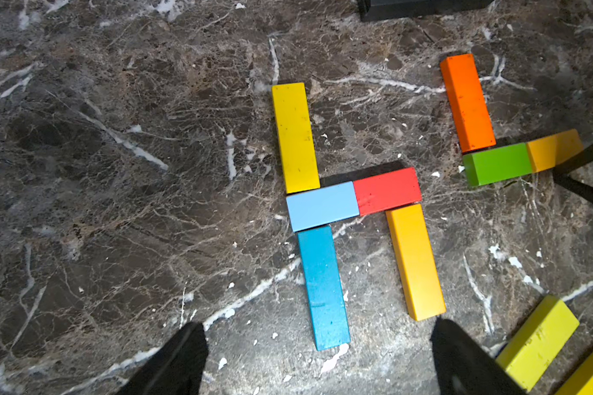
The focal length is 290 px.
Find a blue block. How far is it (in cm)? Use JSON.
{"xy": [332, 333], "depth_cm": 23.6}
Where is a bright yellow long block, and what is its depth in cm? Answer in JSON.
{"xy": [406, 220], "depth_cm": 25.7}
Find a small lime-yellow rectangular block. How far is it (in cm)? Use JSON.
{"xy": [526, 356], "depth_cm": 25.8}
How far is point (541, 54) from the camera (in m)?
0.320
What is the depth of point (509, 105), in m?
0.306
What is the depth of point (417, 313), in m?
0.248
